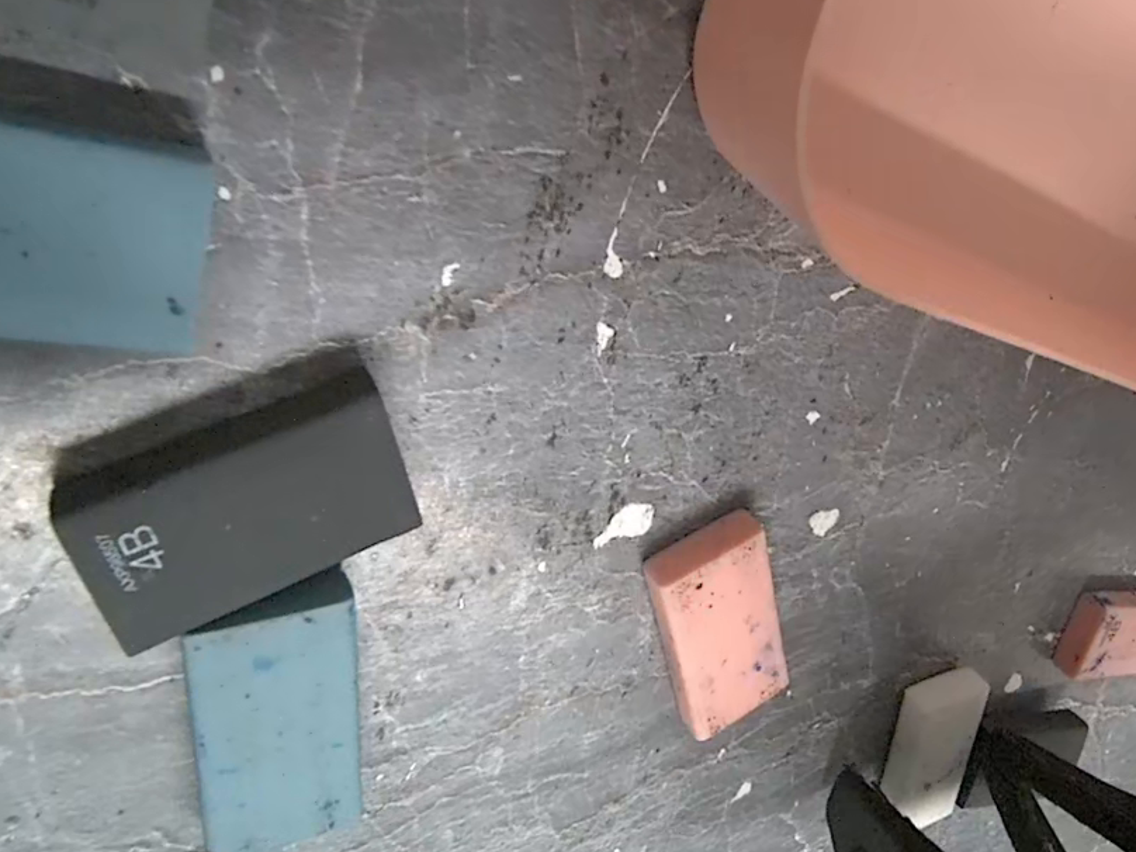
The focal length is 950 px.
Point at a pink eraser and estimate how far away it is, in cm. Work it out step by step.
Pixel: (709, 578)
Edge pixels: (663, 639), (777, 611)
Size in pixels = √((777 − 663)² + (639 − 611)²) = 117 px
Real size ≈ 2.5 cm
Distance from the camera = focal length × real size ÷ size in pixels = 950 × 2.5 ÷ 117 = 20.3 cm
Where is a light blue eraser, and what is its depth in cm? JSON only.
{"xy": [269, 660], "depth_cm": 14.5}
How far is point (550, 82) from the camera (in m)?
0.144
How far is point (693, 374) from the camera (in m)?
0.178
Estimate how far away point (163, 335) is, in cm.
12.0
